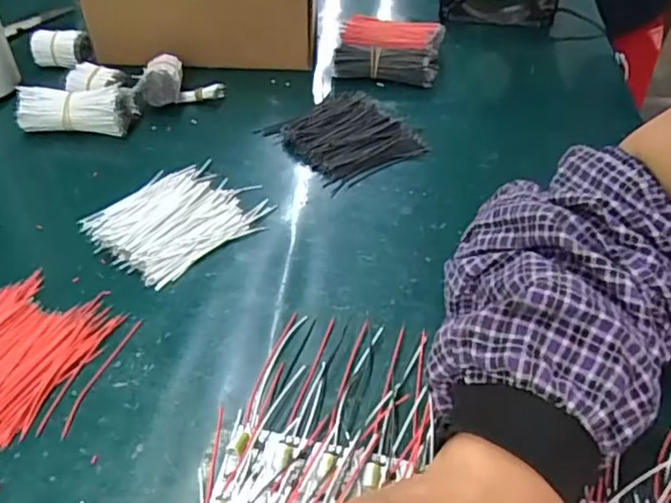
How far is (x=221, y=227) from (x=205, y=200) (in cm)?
3.0

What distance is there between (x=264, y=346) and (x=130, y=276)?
109 mm

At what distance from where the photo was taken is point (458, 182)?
47.2cm

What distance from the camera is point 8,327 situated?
347mm

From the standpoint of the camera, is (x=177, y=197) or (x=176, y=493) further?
(x=177, y=197)

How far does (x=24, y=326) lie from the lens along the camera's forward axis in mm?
348

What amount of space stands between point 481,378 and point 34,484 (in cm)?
22.4

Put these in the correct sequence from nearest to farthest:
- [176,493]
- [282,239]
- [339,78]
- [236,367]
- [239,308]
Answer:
[176,493] → [236,367] → [239,308] → [282,239] → [339,78]

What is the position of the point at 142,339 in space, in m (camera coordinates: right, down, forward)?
(-0.117, 0.053, 0.355)

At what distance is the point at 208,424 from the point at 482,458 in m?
0.146

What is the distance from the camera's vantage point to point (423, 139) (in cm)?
50.8

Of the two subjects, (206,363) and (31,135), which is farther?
(31,135)

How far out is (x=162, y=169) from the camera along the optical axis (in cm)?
47.1

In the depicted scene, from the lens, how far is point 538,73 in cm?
67.9

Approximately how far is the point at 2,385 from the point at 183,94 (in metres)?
0.324

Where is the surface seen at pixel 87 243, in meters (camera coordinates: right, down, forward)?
(-0.176, -0.006, 0.412)

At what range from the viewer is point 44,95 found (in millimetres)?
505

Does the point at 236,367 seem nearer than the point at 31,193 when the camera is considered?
Yes

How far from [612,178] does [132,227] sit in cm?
30.3

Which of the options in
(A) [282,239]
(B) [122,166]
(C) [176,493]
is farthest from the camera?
(B) [122,166]

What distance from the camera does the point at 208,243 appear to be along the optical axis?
1.344 ft

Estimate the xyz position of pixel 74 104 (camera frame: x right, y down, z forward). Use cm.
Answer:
(-22.1, -12.5, 49.3)

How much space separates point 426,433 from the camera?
31.2cm
